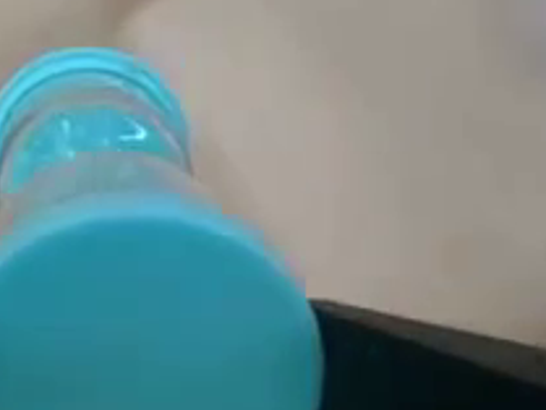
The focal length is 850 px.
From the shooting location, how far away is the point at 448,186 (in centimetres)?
28.5

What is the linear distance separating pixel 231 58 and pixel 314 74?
0.026 metres

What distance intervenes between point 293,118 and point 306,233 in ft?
0.118

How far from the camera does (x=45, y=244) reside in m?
0.083

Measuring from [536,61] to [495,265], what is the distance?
0.064 m

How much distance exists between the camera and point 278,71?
266mm

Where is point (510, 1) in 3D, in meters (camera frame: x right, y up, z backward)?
(0.069, 0.062, -0.283)

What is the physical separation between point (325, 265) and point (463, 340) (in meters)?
0.184

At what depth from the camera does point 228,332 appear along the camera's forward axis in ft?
0.297

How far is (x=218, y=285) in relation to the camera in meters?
0.089

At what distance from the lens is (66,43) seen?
0.248 meters

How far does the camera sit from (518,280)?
0.295 metres

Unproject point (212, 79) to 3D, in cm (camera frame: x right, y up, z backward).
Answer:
(-1.9, 3.8, -26.1)

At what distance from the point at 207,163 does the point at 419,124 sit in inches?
2.61

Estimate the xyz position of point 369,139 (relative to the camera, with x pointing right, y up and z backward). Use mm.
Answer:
(28, 20, -276)

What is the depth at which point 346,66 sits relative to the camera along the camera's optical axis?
27.1 cm

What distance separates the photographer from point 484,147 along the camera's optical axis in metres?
0.286
